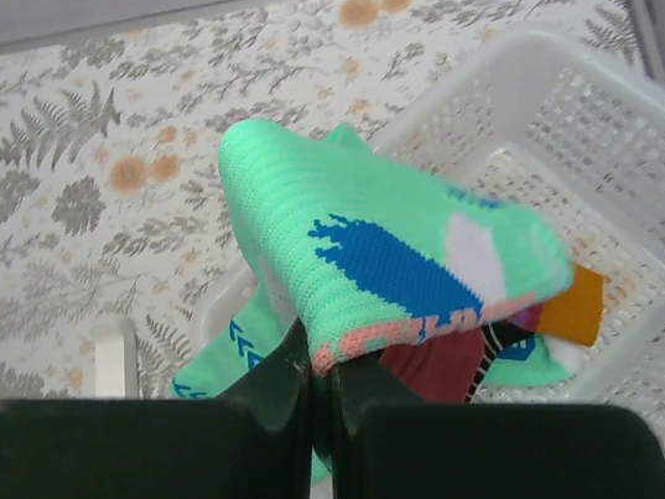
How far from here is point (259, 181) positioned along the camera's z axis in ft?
0.45

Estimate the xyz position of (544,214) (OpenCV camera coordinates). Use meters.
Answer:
(0.180, -0.030, 0.415)

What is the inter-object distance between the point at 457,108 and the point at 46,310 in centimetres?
41.8

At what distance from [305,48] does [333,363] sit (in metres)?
0.47

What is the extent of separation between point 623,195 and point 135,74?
0.49 meters

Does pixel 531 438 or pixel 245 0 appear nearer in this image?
pixel 531 438

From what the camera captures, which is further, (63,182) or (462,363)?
(63,182)

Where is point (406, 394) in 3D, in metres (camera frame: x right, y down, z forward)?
(0.013, 0.025, 0.084)

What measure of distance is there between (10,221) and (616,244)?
57.9 cm

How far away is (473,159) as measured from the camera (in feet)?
1.41

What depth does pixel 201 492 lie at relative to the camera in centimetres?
3.0

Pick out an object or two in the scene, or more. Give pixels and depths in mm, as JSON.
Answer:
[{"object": "basket", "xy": [624, 114], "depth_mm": 344}]

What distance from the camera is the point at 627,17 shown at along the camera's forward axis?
0.47m

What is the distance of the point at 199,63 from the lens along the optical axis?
0.52 metres

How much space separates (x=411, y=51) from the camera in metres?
0.49

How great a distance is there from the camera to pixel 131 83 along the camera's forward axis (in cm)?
52.8

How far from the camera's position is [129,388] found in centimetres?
41.5
